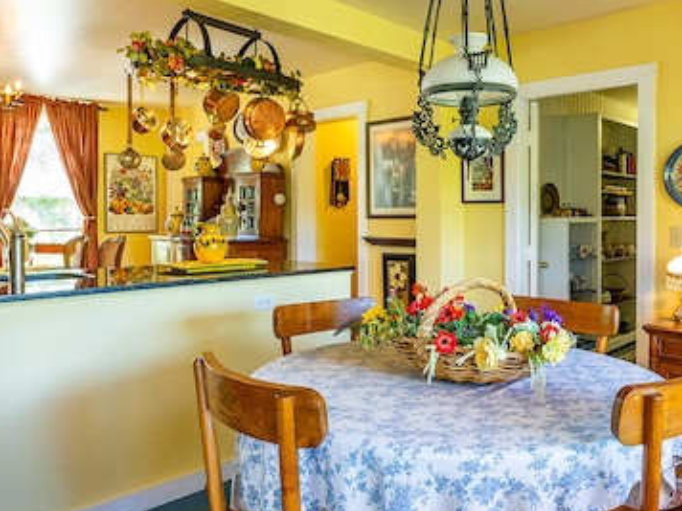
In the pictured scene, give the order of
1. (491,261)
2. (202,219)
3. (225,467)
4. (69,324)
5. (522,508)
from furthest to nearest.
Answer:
(202,219), (491,261), (225,467), (69,324), (522,508)

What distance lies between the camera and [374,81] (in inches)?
188

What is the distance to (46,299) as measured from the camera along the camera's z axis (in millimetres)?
2497

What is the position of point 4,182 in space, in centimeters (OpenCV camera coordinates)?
(-339, -77, 684)

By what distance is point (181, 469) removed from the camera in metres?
2.92

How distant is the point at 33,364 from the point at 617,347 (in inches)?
169

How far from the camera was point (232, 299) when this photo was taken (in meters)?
3.03

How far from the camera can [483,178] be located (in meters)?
3.92

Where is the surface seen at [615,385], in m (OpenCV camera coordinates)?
(0.75, 0.36, 1.57)

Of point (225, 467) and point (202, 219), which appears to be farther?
point (202, 219)

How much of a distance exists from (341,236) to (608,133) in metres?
2.77

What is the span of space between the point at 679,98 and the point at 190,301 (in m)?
2.68

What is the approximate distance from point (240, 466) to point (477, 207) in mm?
2811

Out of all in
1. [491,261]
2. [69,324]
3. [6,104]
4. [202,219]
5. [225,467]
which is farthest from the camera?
[202,219]

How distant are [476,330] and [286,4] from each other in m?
2.07

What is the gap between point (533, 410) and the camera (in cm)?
142

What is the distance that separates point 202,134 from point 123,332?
487cm

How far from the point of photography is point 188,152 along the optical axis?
7.39 m

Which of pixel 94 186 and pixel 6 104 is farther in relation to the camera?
pixel 94 186

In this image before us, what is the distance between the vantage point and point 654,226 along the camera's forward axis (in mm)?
3096

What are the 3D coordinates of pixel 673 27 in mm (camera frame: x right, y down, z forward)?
(1786, -1228, 2953)

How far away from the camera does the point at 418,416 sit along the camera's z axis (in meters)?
1.41
